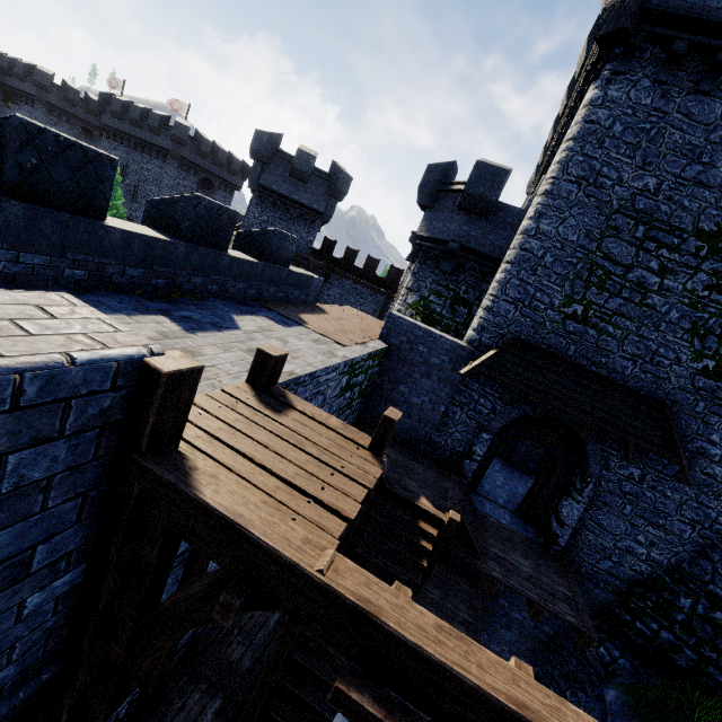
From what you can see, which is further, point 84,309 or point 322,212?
point 322,212

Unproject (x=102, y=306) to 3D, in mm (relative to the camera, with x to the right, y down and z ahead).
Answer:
(-3830, -809, 5340)

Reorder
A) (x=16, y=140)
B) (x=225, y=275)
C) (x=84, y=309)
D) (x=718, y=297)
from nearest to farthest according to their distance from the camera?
(x=84, y=309) < (x=16, y=140) < (x=225, y=275) < (x=718, y=297)

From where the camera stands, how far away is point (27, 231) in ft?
15.4

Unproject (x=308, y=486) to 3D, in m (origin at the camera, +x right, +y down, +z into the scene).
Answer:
(-0.44, 1.06, 3.04)

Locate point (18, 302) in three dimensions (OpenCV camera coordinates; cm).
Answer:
(-201, -34, 212)

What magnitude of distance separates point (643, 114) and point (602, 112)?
96 cm

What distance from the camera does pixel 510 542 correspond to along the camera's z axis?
35.6 feet

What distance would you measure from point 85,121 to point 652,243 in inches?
2393

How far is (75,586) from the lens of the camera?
254cm

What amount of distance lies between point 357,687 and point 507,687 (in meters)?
0.75

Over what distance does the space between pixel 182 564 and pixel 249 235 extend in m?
8.29

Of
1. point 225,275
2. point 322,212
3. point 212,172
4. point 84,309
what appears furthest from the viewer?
point 212,172

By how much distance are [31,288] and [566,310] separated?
39.1ft

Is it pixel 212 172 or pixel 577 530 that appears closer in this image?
pixel 577 530

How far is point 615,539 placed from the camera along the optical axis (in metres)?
10.9

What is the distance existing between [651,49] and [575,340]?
24.9 ft

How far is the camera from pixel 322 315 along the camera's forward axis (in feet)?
39.3

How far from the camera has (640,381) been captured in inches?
401

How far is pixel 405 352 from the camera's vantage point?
12008mm

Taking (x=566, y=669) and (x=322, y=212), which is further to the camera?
(x=322, y=212)

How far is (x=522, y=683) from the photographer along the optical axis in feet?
6.09

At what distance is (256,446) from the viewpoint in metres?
3.29
